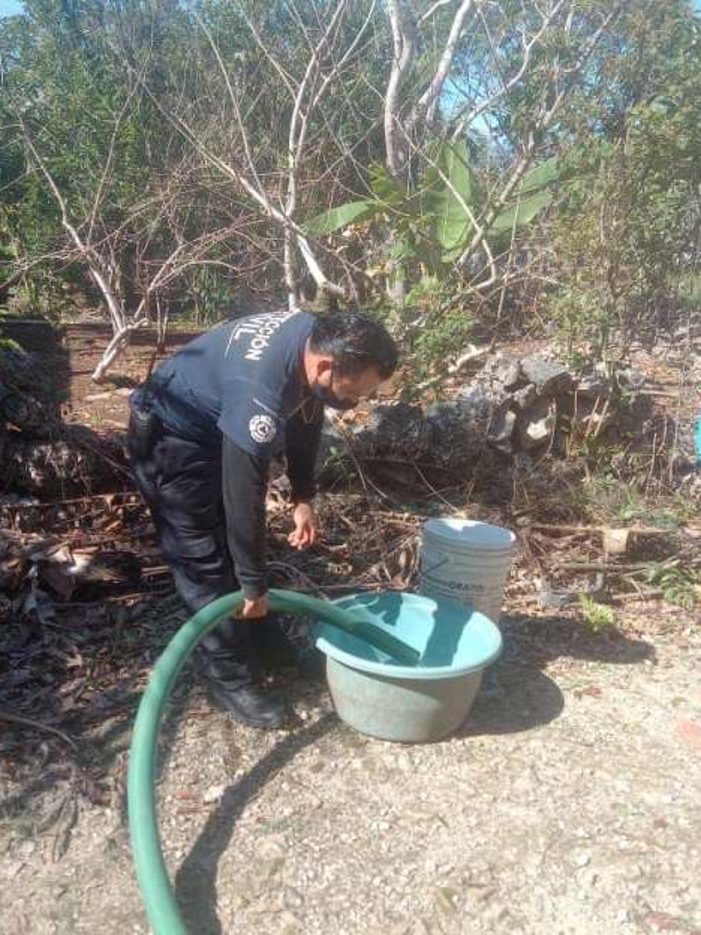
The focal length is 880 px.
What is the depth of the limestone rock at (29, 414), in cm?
480.5
